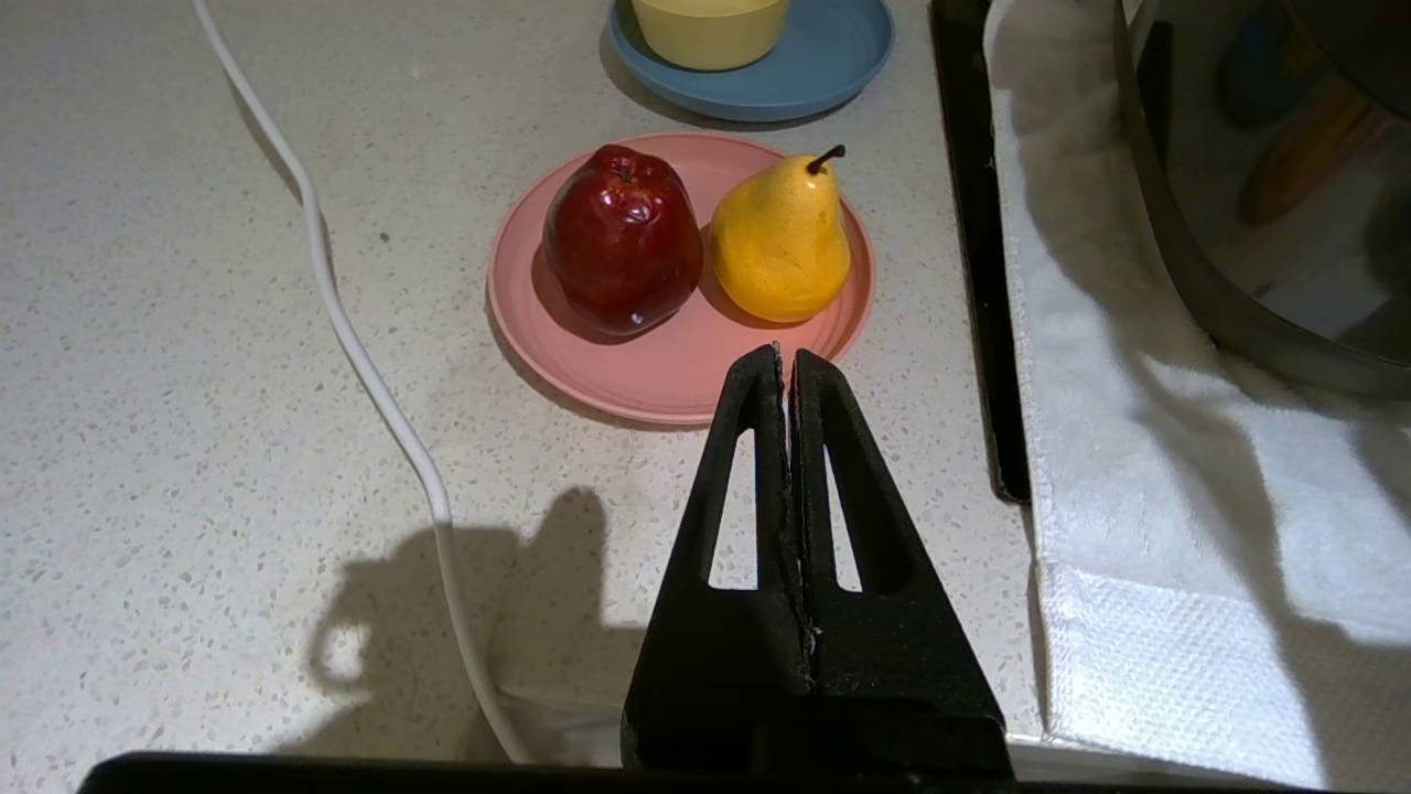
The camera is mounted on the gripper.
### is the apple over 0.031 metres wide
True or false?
true

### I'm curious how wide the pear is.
0.061 metres

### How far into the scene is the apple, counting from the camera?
0.310 metres

